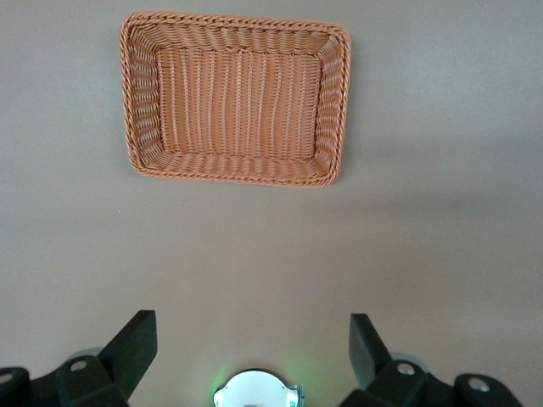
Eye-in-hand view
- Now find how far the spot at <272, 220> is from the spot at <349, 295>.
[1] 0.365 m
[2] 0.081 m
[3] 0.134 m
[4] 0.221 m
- [4]
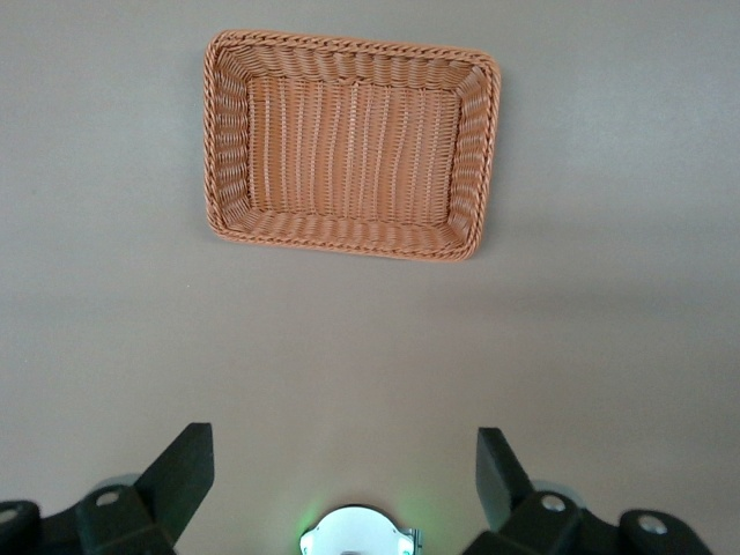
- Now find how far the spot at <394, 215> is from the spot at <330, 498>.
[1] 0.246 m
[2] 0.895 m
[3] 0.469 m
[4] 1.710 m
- [3]
